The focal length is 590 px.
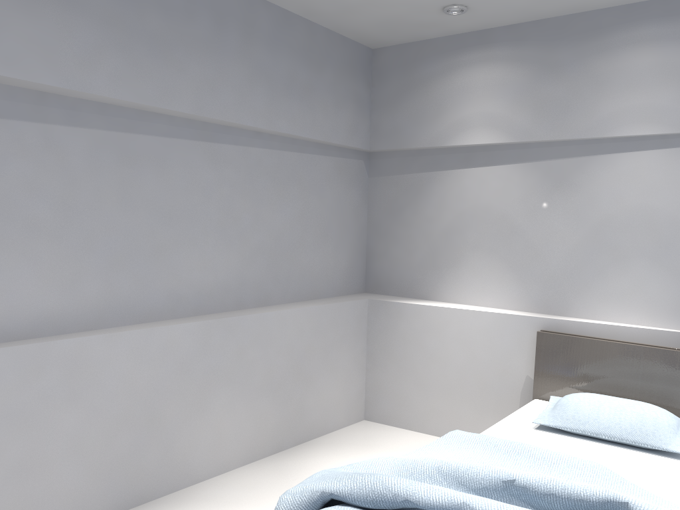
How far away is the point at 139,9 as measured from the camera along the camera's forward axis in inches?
110

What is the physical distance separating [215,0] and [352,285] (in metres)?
2.23

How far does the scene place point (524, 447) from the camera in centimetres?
255

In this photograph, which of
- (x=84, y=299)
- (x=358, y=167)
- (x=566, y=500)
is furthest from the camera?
(x=358, y=167)

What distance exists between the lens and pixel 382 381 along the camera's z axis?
426 cm

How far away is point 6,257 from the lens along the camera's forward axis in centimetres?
253

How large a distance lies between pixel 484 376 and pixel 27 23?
125 inches

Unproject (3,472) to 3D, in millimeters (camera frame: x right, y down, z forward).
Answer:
(-1416, 915, 2479)

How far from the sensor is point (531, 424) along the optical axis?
122 inches

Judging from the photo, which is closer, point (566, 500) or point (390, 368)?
point (566, 500)

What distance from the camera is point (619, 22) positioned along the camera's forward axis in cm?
341

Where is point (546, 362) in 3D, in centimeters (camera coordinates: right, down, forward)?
(125, 65, 356)

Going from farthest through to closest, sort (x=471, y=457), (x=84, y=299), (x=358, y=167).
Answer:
(x=358, y=167), (x=84, y=299), (x=471, y=457)

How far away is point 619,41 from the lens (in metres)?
3.41

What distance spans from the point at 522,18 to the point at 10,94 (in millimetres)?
2907

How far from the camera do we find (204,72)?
123 inches

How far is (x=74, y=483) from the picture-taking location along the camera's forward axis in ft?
8.89

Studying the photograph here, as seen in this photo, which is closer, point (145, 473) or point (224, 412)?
point (145, 473)

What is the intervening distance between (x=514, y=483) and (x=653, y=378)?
61.5 inches

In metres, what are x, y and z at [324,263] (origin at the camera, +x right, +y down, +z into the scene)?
(-0.11, 0.06, 4.23)

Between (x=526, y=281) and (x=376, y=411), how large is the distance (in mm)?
1430

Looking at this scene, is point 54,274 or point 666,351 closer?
point 54,274

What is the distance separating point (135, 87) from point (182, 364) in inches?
55.9
